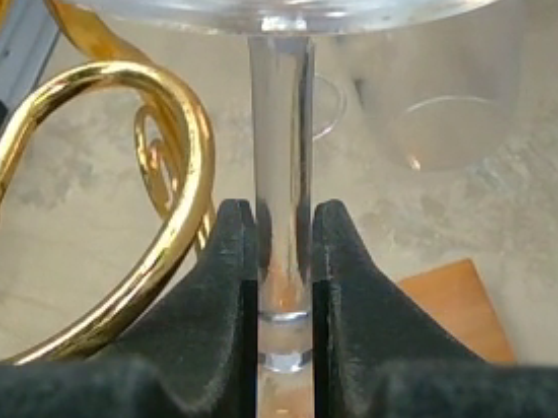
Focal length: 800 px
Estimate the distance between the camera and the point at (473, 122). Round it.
20 inches

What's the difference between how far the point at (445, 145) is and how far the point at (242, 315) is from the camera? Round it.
16 inches

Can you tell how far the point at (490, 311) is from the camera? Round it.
17 inches

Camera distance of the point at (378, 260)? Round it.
19 inches

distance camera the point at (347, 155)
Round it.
21 inches

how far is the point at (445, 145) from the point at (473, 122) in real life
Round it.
1 inch

